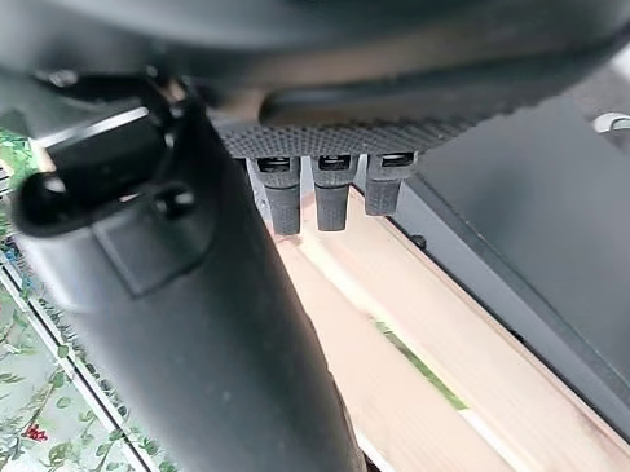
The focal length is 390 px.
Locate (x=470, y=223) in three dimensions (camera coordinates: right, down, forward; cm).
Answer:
(11.6, -0.9, 30.8)

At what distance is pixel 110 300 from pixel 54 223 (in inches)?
0.48

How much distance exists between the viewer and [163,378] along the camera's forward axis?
0.057 meters

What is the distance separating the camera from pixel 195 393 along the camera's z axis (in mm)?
59

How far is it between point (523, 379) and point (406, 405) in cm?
8.6

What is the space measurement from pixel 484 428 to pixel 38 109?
277 mm

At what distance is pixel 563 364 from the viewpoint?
273 mm

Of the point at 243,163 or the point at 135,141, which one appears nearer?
the point at 135,141

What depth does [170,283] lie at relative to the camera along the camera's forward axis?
5.1 centimetres

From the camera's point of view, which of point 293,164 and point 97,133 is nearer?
point 97,133

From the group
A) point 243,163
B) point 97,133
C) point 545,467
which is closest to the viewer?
point 97,133

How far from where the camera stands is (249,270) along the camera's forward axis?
60mm

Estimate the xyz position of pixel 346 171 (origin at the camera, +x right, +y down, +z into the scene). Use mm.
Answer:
(10, -23, 144)

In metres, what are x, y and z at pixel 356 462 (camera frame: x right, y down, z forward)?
(0.010, 0.054, 0.089)

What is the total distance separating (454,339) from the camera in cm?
27.0

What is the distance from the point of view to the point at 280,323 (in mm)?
65

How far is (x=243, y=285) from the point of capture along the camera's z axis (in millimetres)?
59

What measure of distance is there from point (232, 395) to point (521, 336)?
0.272 meters

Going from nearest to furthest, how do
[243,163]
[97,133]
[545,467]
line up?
[97,133]
[243,163]
[545,467]

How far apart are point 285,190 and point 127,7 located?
110mm

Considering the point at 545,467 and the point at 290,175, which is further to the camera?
the point at 545,467

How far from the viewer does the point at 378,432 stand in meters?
0.227
